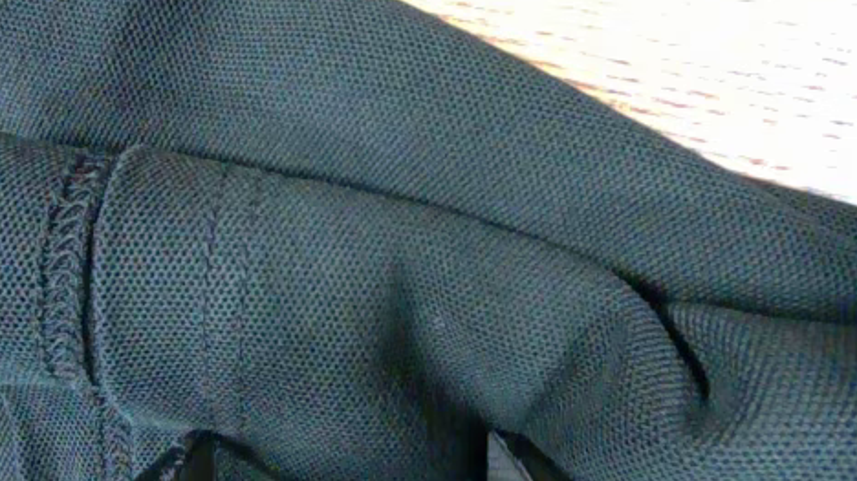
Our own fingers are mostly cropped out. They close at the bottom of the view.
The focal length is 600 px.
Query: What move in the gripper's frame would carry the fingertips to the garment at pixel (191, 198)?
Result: It's 2.6 cm left, 4.0 cm up and 1.2 cm forward.
